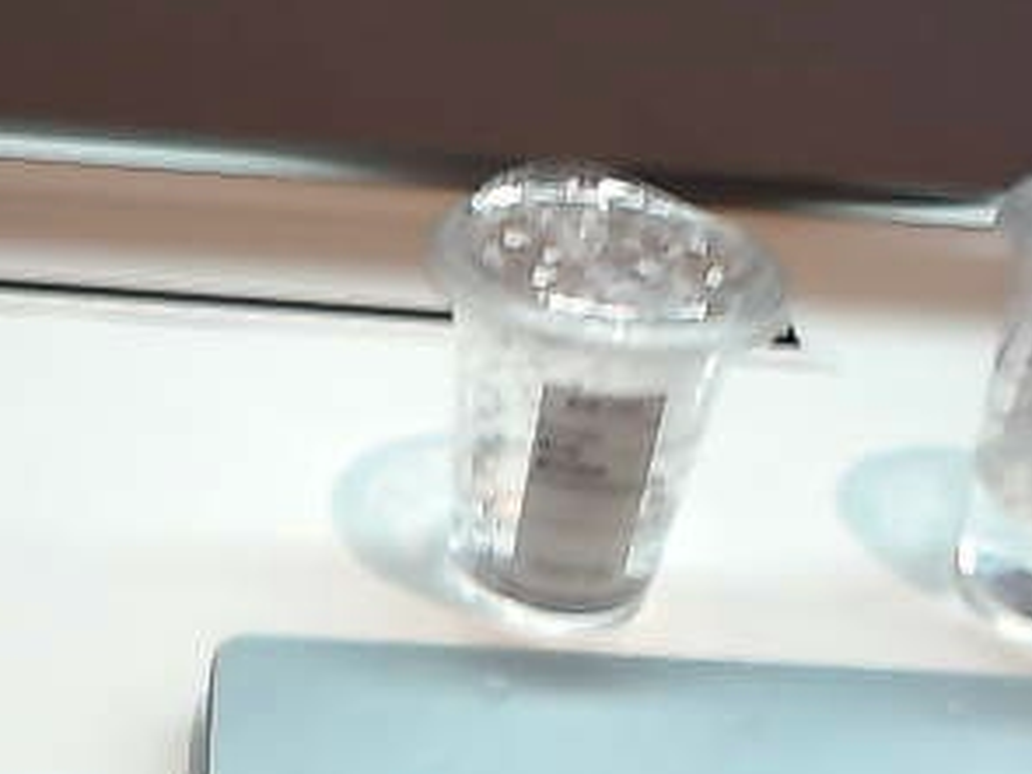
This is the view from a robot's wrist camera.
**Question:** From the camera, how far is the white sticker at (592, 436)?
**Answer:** 41.2 centimetres

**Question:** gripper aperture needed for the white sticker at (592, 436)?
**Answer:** 3.1 centimetres

